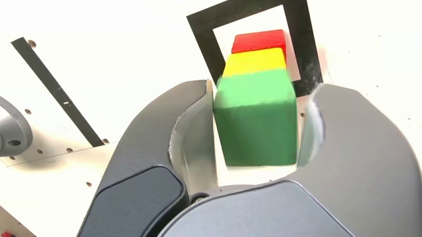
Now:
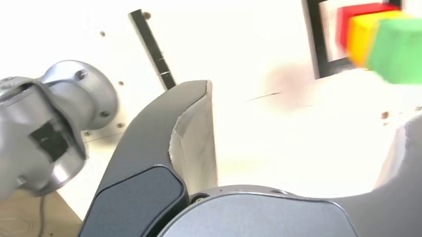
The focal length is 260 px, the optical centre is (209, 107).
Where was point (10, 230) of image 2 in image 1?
hidden
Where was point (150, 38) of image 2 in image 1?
[41, 67]
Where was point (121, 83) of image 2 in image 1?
[28, 111]
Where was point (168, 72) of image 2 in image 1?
[69, 101]
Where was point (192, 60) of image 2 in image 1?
[90, 90]
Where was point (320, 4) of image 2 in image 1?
[215, 30]
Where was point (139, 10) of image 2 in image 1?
[22, 39]
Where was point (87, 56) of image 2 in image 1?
out of view
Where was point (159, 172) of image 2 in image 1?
on the gripper
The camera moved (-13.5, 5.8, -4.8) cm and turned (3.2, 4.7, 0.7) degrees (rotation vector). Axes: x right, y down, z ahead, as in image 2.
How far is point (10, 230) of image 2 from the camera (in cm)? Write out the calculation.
Same point in image 1: hidden, so can't triangulate
Estimated depth ≈ 185.5 cm
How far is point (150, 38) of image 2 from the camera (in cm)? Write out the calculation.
Same point in image 1: (41, 67)
Lens distortion: small
Without the rotation = (41, 67) rotated by (-3.2, -4.7, -0.7) degrees = (10, 82)
Shift in x = 10 − 150 = -140 px
Pixels from centre = 10 − 209 = -199 px
Depth = (focal length × move right − pixels from centre × move ahead) / shift = (260 × (-13.5) − (-199) × (-4.8)) / (-140) = (-3510 − 955.2) / (-140) = -4465.2 / (-140) = 31.9 cm
